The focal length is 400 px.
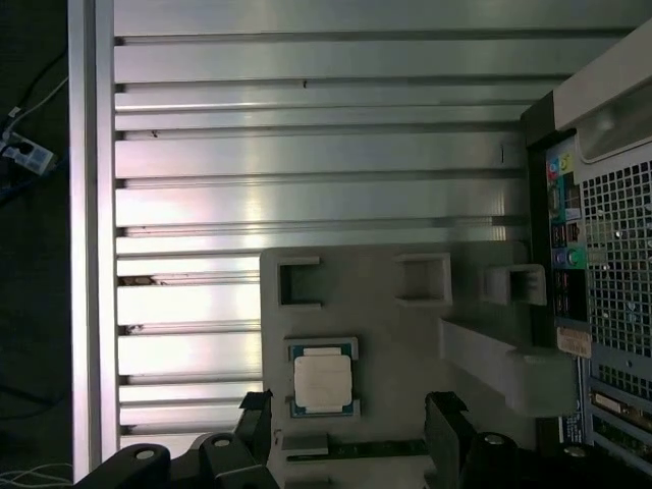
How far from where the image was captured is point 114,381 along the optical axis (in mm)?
319

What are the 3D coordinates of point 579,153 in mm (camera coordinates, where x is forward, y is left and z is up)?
(277, -176, 67)

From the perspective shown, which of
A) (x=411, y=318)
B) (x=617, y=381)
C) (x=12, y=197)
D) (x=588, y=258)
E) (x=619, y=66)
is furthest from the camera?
(x=12, y=197)

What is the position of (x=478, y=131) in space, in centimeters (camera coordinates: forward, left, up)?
(33.5, -12.8, 9.8)

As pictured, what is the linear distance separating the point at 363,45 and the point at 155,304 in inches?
10.77

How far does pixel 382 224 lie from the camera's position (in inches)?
13.03

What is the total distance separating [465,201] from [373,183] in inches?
3.04

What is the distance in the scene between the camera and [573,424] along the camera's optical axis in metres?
0.307

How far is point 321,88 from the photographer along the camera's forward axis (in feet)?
1.095

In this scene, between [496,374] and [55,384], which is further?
[55,384]

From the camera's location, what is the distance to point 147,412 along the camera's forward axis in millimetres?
321

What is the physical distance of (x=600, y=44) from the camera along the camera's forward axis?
33.8 cm

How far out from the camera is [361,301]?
12.66 inches

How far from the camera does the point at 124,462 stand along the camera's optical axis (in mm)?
91

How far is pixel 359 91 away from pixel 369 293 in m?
0.168

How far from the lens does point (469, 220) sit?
33.3cm

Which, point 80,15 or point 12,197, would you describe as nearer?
point 80,15

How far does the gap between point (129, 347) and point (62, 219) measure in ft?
3.374

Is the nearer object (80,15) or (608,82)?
(608,82)

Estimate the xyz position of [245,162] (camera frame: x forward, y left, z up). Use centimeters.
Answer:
(32.9, 6.6, 7.1)

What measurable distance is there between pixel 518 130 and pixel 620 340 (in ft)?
0.594

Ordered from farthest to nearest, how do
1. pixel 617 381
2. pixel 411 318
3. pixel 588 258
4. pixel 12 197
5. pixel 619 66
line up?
pixel 12 197, pixel 411 318, pixel 588 258, pixel 617 381, pixel 619 66

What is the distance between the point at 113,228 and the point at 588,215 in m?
0.354
